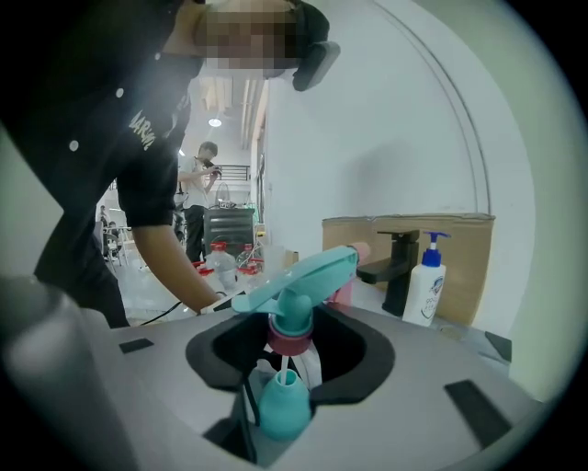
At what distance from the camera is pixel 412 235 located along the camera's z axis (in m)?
0.203

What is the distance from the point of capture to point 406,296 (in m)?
0.206

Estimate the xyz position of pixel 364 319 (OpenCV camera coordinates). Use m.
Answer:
(0.041, 0.049, 0.066)

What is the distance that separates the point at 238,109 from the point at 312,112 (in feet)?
15.706

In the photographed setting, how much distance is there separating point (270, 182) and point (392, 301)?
1.476m

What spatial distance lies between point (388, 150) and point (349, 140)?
6.97 inches

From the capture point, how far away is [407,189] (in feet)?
0.943

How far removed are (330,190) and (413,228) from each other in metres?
0.381

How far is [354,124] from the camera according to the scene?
16.03 inches

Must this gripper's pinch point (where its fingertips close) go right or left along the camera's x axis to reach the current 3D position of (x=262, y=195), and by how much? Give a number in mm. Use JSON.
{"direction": "left", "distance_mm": 425}

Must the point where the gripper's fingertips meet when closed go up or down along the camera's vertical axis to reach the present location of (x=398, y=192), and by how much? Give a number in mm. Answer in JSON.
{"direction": "up", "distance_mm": 160}

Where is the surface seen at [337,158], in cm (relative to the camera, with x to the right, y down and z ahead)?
(18.9, -30.4, 51.6)

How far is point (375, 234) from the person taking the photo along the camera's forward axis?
1.233 feet

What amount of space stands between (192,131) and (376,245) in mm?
5690

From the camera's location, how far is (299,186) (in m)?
0.848

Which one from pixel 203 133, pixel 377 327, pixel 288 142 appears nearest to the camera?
pixel 377 327

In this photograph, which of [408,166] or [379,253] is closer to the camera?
[408,166]

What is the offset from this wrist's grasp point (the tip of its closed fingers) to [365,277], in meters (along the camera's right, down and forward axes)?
(0.117, 0.014, 0.081)

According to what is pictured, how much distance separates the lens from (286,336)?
0.085 meters

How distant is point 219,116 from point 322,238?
557.9cm

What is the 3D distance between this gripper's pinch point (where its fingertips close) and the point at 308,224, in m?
0.695

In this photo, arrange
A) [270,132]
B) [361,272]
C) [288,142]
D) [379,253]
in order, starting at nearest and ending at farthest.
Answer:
[361,272] → [379,253] → [288,142] → [270,132]

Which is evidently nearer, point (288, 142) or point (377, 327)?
point (377, 327)

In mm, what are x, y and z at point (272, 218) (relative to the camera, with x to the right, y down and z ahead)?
(-206, -151, 1476)

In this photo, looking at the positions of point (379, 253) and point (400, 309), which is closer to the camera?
point (400, 309)

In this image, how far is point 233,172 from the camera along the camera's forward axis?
4.395m

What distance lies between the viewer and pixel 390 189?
0.334 meters
